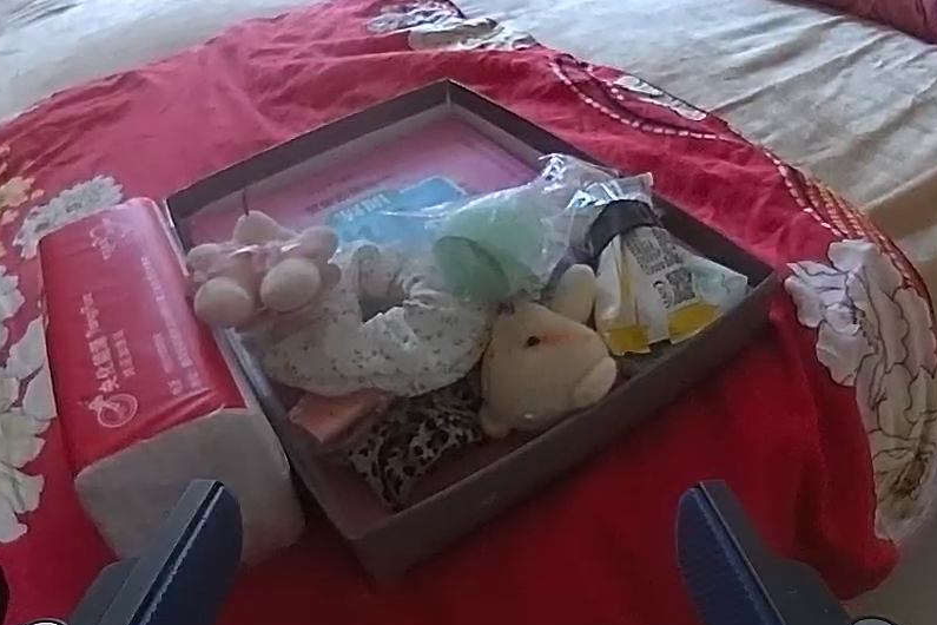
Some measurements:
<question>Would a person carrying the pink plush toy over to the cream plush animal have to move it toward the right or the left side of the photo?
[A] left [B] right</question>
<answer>B</answer>
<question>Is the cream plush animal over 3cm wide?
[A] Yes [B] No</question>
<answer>A</answer>
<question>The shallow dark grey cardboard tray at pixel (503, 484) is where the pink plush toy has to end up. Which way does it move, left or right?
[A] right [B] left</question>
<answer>A</answer>
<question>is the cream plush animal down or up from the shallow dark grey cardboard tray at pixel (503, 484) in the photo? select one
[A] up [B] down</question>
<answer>A</answer>
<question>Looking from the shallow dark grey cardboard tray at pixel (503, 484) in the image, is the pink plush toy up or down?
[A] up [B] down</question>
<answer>A</answer>
